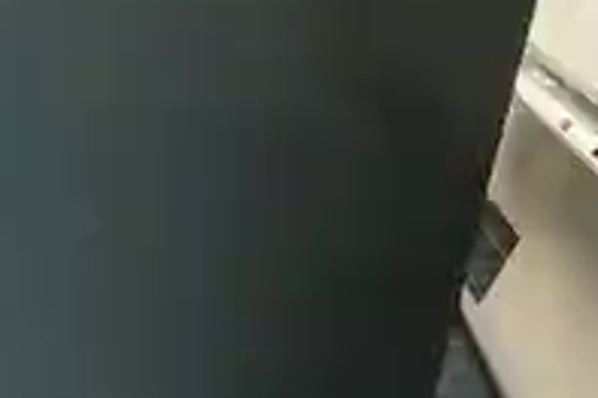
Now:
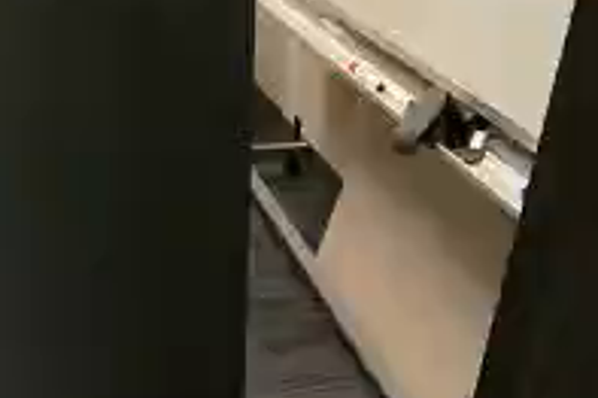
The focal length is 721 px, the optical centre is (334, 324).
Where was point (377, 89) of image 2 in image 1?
[593, 154]
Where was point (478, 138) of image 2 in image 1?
out of view
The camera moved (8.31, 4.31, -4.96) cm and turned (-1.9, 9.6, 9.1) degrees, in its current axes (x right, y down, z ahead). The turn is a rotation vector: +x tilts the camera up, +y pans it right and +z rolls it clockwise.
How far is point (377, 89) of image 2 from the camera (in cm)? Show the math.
Match in image 1: (593, 154)
Lens distortion: small
Corrected for the turn = (593, 154) rotated by (1.9, -9.6, -9.1) degrees = (435, 108)
Disparity in x = 435 - 377 = 58 px
Pixels from centre = 435 - 334 = 101 px
Depth = (focal length * move right - pixels from centre * move ahead) / disparity = (721 * 8.31 - 101 * (-4.96)) / 58 = (5991.51 - (-500.96)) / 58 = 6492.47 / 58 = 111.9 cm
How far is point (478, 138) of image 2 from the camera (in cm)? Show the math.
Match in image 1: out of view, so can't triangulate
Depth ~ 95.1 cm
